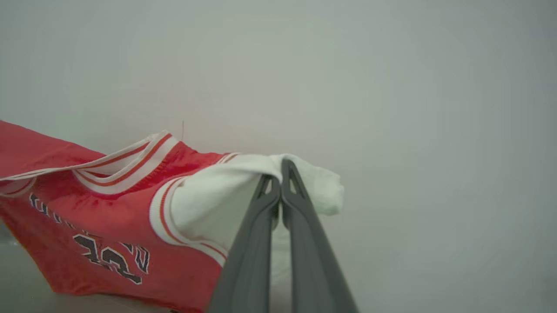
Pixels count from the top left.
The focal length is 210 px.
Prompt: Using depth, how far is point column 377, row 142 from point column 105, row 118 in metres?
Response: around 0.416 m

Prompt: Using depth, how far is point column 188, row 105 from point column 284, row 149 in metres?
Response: around 0.151 m

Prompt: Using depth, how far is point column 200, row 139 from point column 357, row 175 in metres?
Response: around 0.231 m

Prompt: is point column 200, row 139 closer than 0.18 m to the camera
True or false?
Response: false

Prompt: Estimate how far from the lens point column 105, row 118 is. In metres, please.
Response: around 0.338 m

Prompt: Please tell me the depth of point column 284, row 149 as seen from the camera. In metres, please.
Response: around 0.297 m

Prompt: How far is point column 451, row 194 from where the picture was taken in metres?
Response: around 0.269 m

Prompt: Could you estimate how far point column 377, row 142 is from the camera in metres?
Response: around 0.269 m

